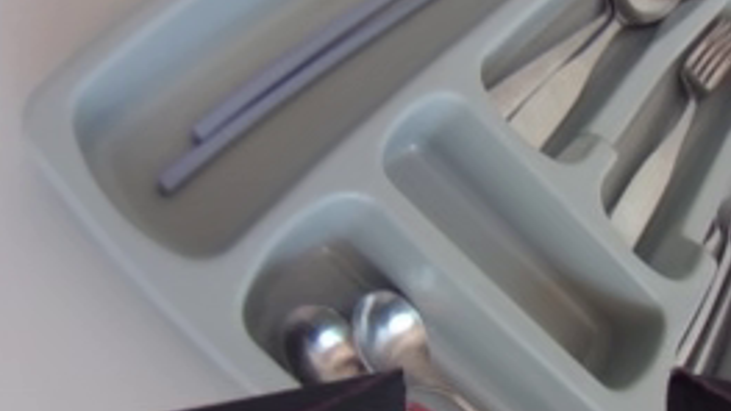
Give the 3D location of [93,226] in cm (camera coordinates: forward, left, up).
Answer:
(17.6, 8.2, -0.5)

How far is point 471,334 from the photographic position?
20.8cm

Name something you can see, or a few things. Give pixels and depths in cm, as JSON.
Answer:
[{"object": "organizer", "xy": [101, 104], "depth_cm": 20.0}, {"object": "teaspoons", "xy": [376, 334], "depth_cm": 21.2}, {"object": "fork", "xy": [696, 70], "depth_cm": 32.2}]

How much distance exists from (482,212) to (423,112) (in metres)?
0.048

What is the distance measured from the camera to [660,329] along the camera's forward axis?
213 mm

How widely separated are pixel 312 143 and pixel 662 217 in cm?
16.7

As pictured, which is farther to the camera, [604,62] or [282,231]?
[604,62]

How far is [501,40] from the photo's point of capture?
230 mm

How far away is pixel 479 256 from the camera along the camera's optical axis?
23.6 cm

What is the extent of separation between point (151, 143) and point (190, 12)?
0.157 ft

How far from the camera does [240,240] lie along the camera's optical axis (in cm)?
18.6

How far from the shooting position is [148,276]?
0.576 feet

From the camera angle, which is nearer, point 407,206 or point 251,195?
point 407,206

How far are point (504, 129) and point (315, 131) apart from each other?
0.073 m

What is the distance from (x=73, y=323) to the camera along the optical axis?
0.195m

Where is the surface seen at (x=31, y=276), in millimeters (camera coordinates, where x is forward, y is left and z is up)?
(195, 117, -22)

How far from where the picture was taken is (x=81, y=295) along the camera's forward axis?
0.199 m

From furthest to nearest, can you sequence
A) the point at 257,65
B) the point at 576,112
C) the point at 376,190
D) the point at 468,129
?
the point at 576,112 → the point at 257,65 → the point at 468,129 → the point at 376,190
